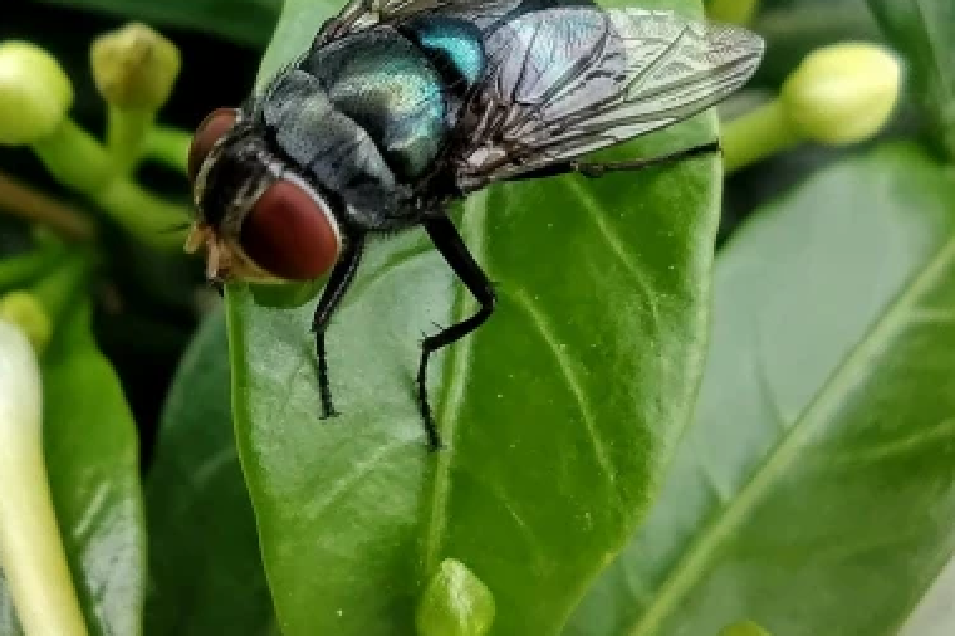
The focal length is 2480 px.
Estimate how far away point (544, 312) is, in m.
0.054
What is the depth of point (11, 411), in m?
0.055
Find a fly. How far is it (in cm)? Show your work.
Location: (446, 106)
Edge pixels: (189, 247), (747, 31)
Size in the image = sqrt((747 - 189)^2 + (247 - 31)^2) = 598 px
Physical size: about 1.4 cm
Distance = focal length * physical size / size in the image = 2480 * 1.4 / 598 = 5.8 cm
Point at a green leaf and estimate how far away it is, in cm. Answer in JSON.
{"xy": [493, 385], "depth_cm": 5.3}
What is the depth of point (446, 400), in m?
0.053
